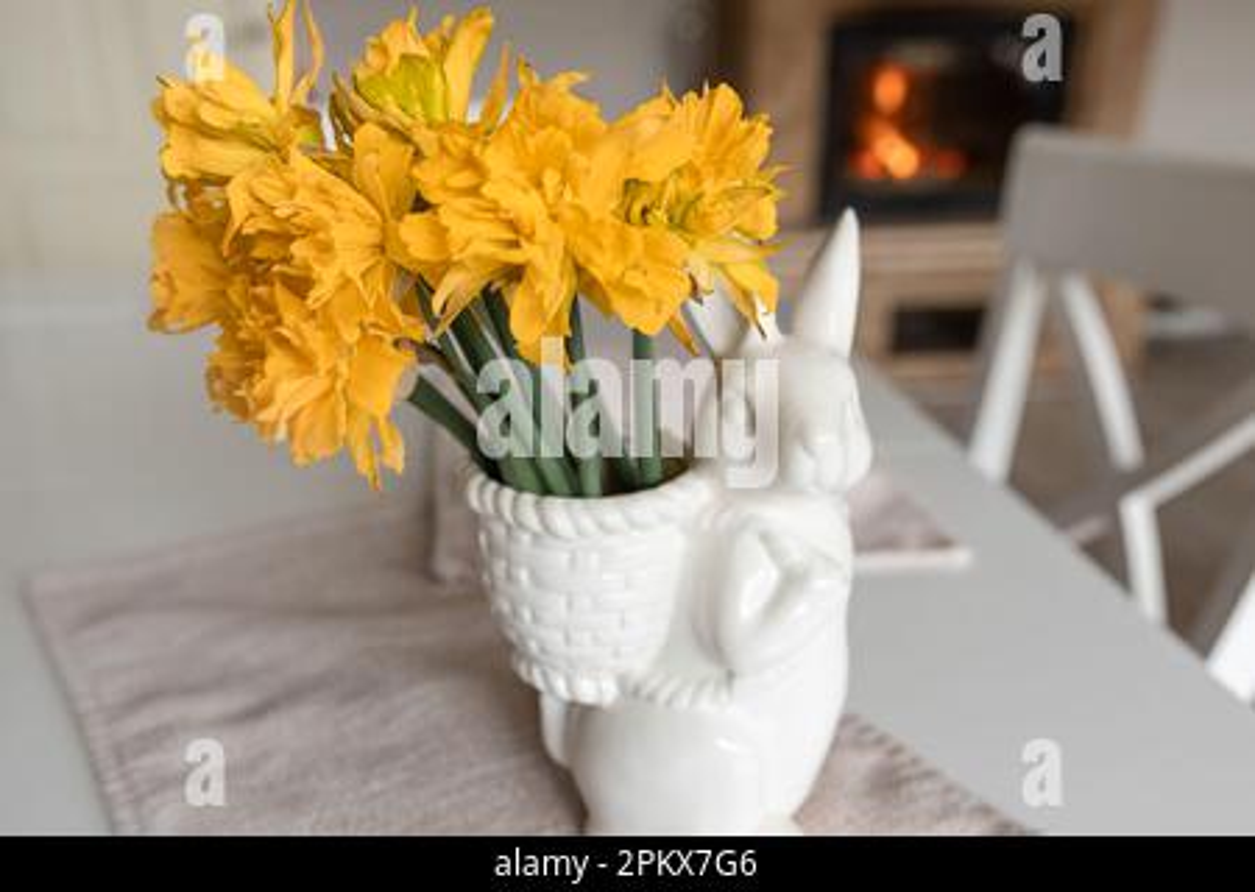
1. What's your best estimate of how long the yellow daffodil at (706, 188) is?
6.8 centimeters.
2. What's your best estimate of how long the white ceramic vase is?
22.0 centimeters.
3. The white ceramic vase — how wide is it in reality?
13.5 centimeters.
